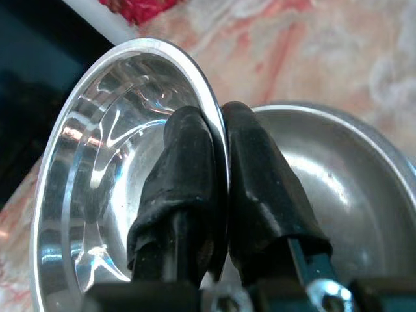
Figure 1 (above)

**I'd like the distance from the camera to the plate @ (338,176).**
Approximately 14.3 cm.

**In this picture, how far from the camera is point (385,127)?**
Estimated at 15.5 cm.

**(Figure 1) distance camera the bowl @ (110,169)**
Around 17.2 cm.

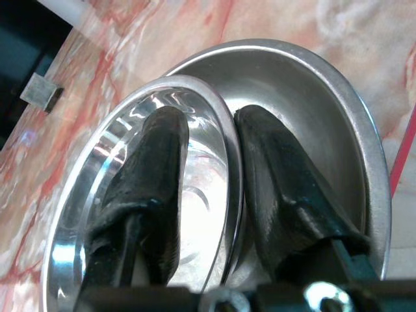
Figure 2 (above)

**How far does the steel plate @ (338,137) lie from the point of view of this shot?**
Close to 10.9 cm.

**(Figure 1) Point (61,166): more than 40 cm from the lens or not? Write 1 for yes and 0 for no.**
0

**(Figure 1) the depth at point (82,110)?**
16.0 cm, roughly.

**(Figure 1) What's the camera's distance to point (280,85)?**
Looks like 23.3 cm.

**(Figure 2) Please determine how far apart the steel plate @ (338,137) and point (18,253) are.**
Around 44.4 cm, point to point.

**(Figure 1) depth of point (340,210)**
About 13.5 cm from the camera.

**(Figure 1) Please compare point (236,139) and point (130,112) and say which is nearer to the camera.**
Point (236,139), I think.

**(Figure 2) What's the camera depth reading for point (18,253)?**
That's 37.2 cm.

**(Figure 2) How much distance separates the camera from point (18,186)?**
50.4 cm or so.

